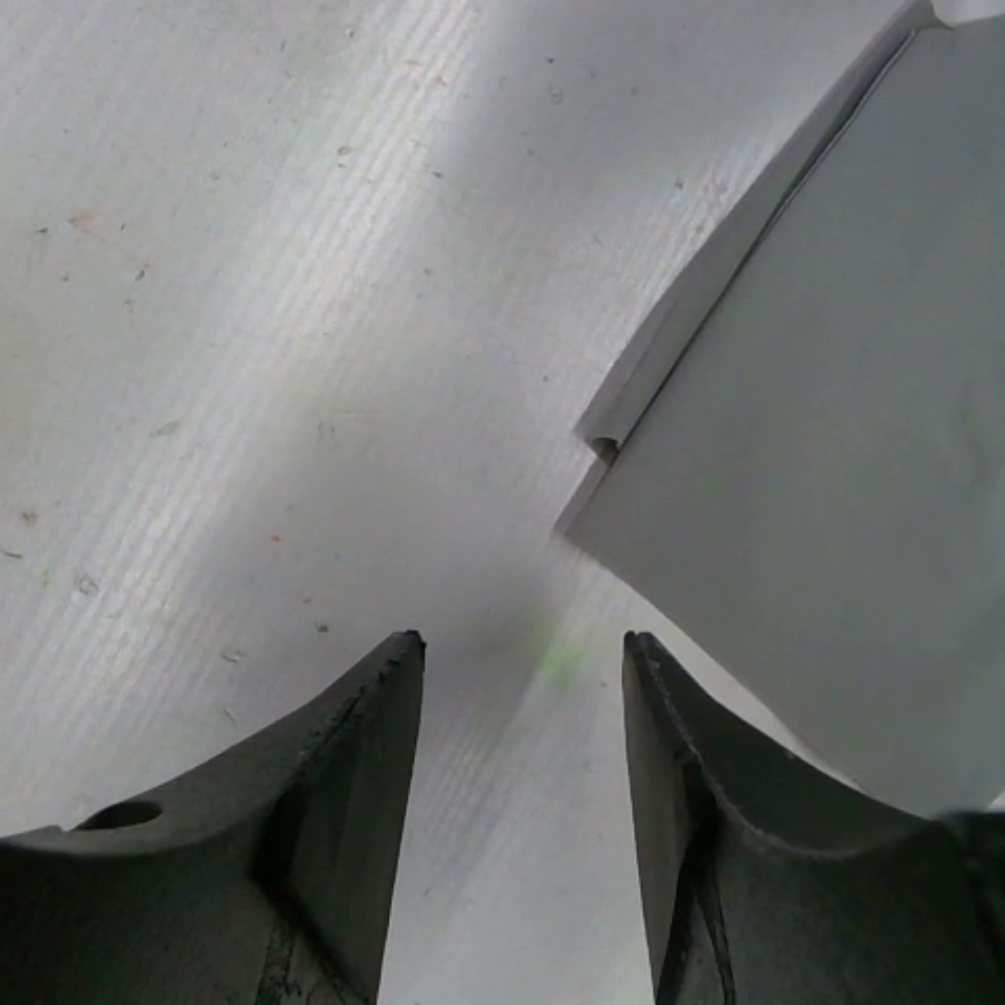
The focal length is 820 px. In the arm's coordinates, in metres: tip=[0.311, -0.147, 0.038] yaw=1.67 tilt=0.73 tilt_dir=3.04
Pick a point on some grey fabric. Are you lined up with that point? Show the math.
Grey fabric: at (922, 480)
Where the gripper would land if lowered straight down: (506, 605)
Gap right in the picture ≈ 0.101 m
Gap up in the picture ≈ 0.026 m
Picture right, in the arm's axes = (cos(yaw), sin(yaw)) = (cos(1.67), sin(1.67)) = (-0.099, 0.995)
Picture up, in the arm's axes = (-sin(yaw), cos(yaw)) = (-0.995, -0.099)
Move = gap right · picture right + gap up · picture up = 0.101 · (-0.099, 0.995) + 0.026 · (-0.995, -0.099) = (-0.036, 0.098) m
Target = tip + move = (0.311, -0.147) + (-0.036, 0.098) = (0.275, -0.049) m
Length of the move = √((-0.036)² + 0.098²) = 0.104 m
Lined up (within 0.02 m)? 0.104 ≥ 0.02, so no
